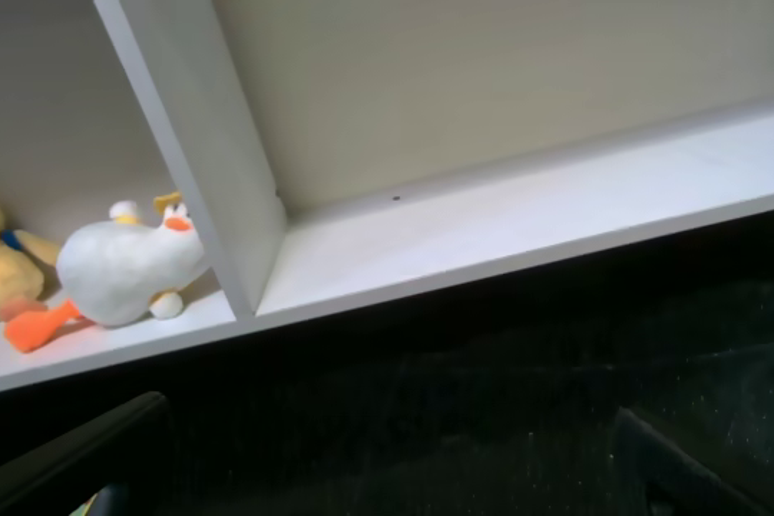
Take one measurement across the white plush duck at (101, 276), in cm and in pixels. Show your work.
Actual size ≈ 7.4 cm
Edge pixels: (89, 226), (113, 326)
Size in the image = √((113 − 89)² + (326 − 226)²) = 103 px
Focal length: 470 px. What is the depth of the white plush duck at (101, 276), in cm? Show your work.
Depth = focal length × actual size ÷ size in the image = 470 × 7.4 ÷ 103 = 33.8 cm
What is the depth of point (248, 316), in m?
0.32
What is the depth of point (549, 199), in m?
0.38
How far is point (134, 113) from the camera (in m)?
0.41
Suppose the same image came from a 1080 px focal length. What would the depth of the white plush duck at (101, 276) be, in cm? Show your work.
Depth = focal length × actual size ÷ size in the image = 1080 × 7.4 ÷ 103 = 77.6 cm
